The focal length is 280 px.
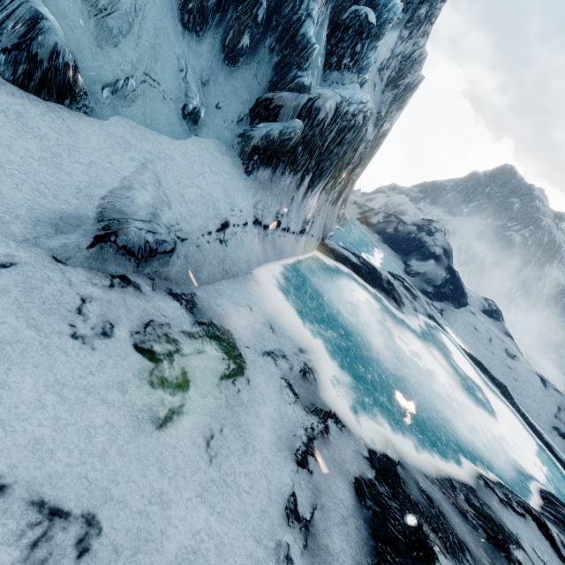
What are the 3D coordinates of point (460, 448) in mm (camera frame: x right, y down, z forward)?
(6469, 6052, 10273)

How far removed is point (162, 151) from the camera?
20.8 ft

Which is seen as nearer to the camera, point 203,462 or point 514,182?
point 203,462

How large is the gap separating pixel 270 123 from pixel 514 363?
102 feet

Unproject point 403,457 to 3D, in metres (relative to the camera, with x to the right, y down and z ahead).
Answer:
(3.02, 4.36, 7.03)

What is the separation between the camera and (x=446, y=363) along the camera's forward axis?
1722cm

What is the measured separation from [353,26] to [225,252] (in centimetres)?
1005

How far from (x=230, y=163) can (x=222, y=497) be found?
765cm

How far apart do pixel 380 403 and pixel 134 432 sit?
295 inches

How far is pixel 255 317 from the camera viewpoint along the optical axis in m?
6.75

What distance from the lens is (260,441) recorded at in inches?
167

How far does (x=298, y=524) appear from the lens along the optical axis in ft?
12.3

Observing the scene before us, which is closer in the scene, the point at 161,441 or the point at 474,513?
the point at 161,441

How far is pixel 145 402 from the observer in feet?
11.1

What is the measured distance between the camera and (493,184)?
244 ft

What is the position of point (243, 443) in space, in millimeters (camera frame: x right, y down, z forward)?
(-556, 2281, 4000)

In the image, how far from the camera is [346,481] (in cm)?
496

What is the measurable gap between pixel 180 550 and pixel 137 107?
751 cm

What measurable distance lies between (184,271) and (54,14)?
4.92 m

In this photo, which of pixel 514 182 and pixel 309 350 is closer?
pixel 309 350

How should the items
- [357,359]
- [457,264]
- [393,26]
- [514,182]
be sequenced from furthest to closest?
[514,182]
[457,264]
[393,26]
[357,359]

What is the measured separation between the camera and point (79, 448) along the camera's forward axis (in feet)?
8.93

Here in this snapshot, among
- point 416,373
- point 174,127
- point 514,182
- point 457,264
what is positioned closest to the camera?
point 174,127
